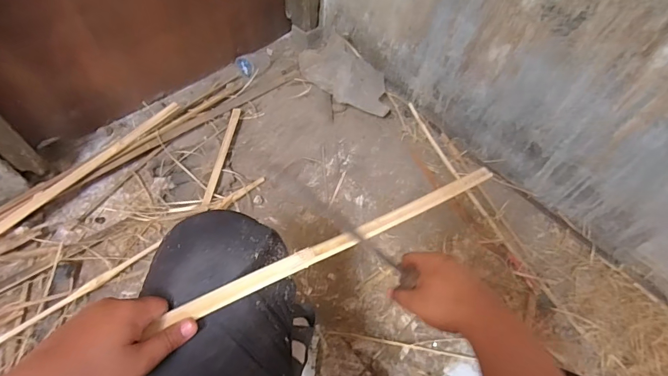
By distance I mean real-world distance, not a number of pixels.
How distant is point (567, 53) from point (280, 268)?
26.96 inches

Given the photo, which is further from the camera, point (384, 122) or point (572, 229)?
point (384, 122)

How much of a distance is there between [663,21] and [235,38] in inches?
38.41

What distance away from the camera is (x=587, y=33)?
705 mm

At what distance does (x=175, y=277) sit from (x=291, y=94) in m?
0.81

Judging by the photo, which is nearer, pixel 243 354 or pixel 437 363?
pixel 243 354

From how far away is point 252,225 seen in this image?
481 millimetres

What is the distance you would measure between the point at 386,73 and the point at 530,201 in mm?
521

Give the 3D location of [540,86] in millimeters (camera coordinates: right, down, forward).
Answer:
(432, -213, 826)

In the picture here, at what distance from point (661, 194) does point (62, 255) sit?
1.22 meters

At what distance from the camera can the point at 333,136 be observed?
3.542 feet

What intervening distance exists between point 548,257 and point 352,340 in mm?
492

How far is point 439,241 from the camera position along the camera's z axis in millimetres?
914

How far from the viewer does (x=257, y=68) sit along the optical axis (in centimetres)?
116.1

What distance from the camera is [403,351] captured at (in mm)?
795

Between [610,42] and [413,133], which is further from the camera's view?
[413,133]

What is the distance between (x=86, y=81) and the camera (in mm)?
949

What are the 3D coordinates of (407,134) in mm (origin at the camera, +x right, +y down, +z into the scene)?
(203, -147, 1087)

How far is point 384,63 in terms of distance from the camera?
1130mm

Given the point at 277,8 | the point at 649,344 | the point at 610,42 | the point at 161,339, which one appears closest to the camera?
the point at 161,339

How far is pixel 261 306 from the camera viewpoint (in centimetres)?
43.7

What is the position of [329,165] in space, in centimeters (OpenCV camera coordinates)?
(-1.1, -5.7, 102.5)

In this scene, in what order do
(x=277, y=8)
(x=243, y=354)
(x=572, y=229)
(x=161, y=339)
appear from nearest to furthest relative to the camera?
(x=161, y=339) < (x=243, y=354) < (x=572, y=229) < (x=277, y=8)
